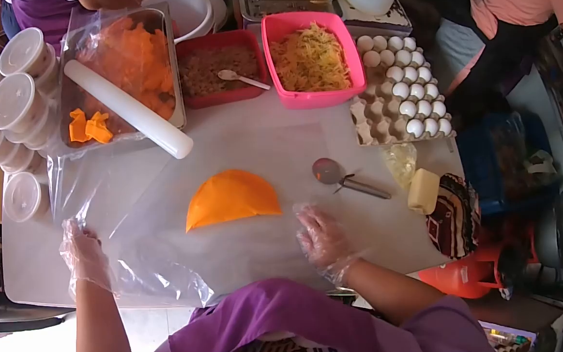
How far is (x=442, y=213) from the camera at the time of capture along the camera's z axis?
0.624 metres

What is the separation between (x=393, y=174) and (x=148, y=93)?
0.563 meters

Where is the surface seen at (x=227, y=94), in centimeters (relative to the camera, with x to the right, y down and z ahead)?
(-11.0, -17.4, 60.9)

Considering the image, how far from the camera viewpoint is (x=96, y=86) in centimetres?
45.8

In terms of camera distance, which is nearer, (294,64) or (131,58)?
(131,58)

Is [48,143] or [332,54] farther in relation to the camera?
[332,54]

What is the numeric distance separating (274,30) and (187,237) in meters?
0.481

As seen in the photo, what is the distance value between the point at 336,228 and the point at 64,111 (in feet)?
1.906

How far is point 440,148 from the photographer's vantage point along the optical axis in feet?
2.207

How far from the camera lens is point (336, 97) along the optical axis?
568 mm

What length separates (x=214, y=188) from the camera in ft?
1.876

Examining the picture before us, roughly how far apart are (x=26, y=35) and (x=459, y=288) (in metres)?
1.534

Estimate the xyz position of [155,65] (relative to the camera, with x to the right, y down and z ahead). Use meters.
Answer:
(-0.249, -0.234, 0.545)

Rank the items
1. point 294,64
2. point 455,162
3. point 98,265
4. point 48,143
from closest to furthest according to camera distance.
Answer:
point 98,265 → point 48,143 → point 294,64 → point 455,162

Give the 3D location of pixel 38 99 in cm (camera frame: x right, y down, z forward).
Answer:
(-43.1, -15.0, 39.4)

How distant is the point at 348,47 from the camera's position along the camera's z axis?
603mm

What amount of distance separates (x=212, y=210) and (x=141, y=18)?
0.442m

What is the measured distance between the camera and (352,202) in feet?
2.009

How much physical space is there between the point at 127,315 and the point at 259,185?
41.42 inches

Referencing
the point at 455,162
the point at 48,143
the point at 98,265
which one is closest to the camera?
the point at 98,265

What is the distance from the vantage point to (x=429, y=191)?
60.0 cm

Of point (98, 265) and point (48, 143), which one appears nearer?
point (98, 265)

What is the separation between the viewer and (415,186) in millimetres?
614
